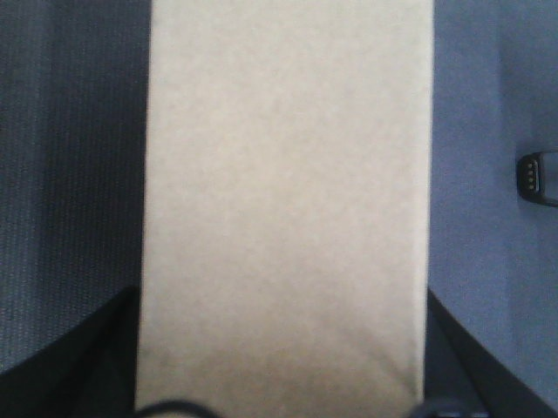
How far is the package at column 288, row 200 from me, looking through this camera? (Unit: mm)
Approximately 78mm.
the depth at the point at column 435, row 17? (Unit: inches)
About 13.8in from the camera.
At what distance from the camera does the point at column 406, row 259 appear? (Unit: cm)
That's 7.6cm.
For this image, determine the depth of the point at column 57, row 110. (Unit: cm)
22.1cm.
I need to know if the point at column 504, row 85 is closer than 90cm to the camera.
Yes
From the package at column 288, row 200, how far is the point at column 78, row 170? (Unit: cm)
Somewhere around 17.9cm.
